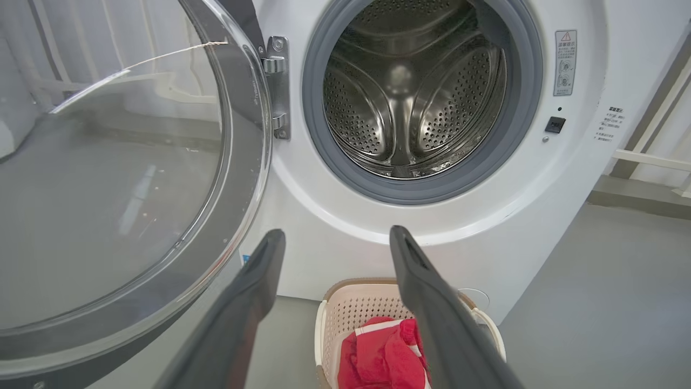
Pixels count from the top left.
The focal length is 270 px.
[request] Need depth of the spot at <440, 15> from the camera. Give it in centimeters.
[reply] 52 centimeters.
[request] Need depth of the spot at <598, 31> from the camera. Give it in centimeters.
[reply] 28 centimeters.
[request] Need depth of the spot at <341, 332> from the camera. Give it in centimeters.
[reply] 50 centimeters.
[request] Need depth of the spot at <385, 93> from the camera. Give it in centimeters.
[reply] 62 centimeters.
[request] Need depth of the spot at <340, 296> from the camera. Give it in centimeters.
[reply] 48 centimeters.
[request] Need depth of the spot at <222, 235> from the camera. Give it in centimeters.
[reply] 25 centimeters.
